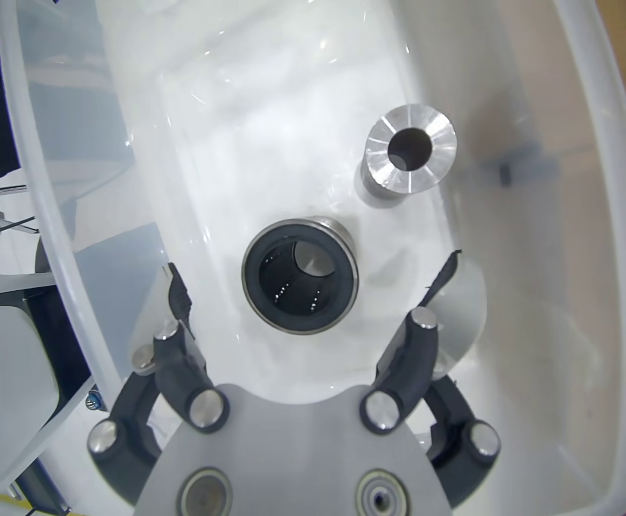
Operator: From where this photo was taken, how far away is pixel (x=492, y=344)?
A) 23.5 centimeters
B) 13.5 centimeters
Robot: B)
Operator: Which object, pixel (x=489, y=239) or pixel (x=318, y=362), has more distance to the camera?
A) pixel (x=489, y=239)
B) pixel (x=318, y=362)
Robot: B)
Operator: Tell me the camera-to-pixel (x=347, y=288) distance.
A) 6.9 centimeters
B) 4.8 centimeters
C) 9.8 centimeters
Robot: C)
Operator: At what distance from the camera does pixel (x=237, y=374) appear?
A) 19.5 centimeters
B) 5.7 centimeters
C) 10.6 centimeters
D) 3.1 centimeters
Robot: A)
